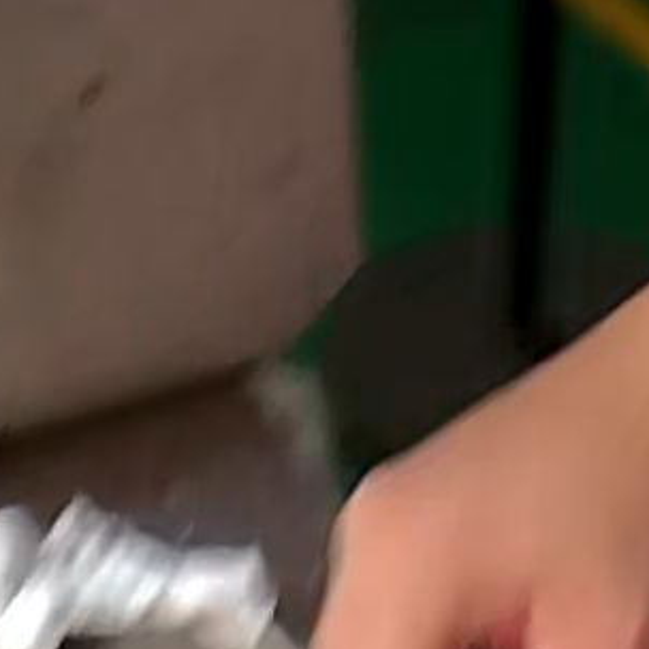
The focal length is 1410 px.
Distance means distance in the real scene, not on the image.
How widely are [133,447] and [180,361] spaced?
36mm

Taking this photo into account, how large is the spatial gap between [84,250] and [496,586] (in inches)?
7.18

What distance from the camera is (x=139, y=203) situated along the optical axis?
0.418 meters

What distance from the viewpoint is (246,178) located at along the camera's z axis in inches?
16.64

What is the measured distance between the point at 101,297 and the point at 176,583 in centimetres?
9.5

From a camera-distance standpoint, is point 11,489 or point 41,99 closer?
point 41,99

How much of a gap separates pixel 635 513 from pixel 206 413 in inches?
8.06

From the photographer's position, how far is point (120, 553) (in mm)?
404

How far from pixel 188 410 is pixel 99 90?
128 mm

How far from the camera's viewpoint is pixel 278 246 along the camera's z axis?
0.443m

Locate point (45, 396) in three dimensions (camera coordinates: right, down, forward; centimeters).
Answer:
(-8.9, 2.2, 45.0)

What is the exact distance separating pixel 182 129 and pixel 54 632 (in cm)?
14.3

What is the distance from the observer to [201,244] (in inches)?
17.11

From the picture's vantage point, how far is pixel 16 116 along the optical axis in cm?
38.5

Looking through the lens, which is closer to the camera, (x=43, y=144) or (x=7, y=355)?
(x=43, y=144)

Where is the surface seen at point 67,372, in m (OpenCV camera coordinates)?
(-0.082, 0.015, 0.448)

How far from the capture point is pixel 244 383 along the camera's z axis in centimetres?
47.5

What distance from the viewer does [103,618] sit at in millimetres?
388

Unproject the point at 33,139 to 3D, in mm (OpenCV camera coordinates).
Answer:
(-82, -52, 393)

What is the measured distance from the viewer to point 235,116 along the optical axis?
1.333ft

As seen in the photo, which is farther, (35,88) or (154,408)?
(154,408)
